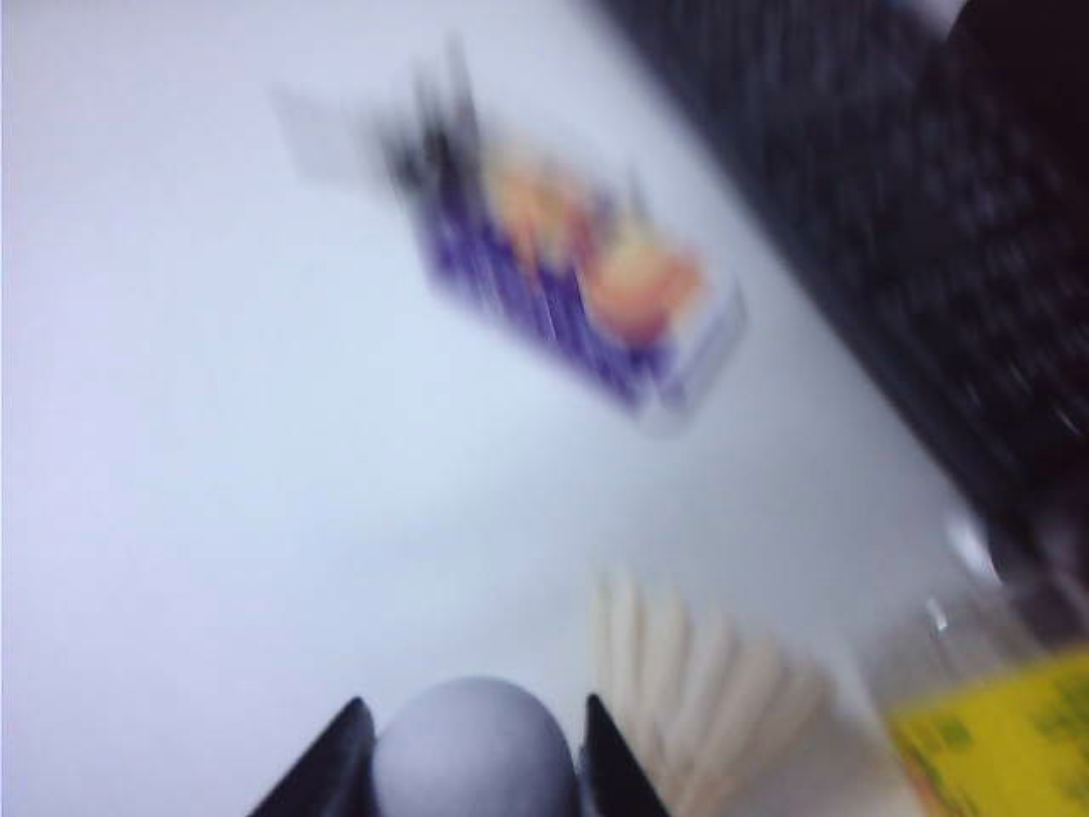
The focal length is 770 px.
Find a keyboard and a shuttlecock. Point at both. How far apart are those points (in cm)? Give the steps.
Keyboard: at (928, 220), depth: about 28.2 cm
Shuttlecock: at (708, 702), depth: about 23.1 cm
Difference in the image plane: about 17.9 cm
Depth difference = 28.2 - 23.1 = 5.1 cm
Distance = sqrt(difference in the image plane^2 + depth difference^2) = sqrt(17.9^2 + 5.1^2) = 18.6 cm
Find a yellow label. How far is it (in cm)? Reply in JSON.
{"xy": [996, 748], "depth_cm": 18.1}
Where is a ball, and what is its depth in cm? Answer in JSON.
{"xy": [473, 749], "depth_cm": 8.3}
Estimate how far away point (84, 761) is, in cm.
20.9
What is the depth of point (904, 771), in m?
0.219
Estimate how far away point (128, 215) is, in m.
0.271
